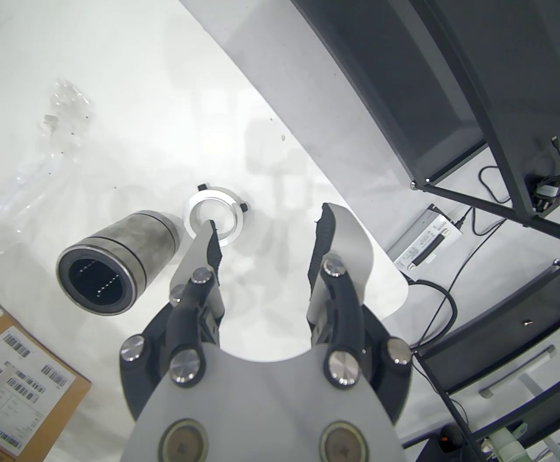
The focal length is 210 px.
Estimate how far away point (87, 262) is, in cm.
13.2
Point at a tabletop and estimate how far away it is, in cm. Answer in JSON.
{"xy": [145, 57], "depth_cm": 14.1}
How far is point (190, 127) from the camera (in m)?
0.16
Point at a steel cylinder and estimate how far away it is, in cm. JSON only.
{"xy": [119, 263], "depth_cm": 11.9}
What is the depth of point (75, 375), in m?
0.25
